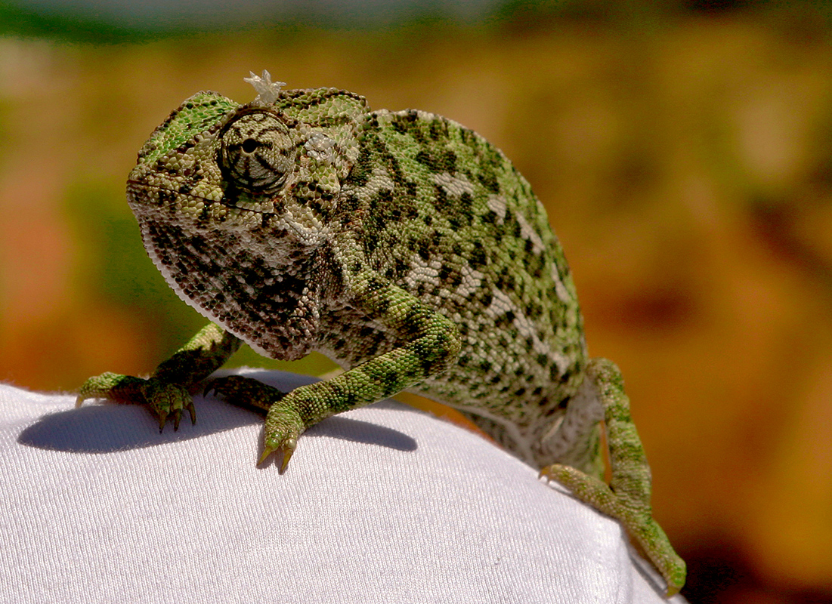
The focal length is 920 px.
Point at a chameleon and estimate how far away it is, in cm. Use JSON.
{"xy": [377, 283], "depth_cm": 12.5}
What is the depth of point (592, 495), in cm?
13.7
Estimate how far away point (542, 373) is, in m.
0.152
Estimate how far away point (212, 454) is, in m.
0.109
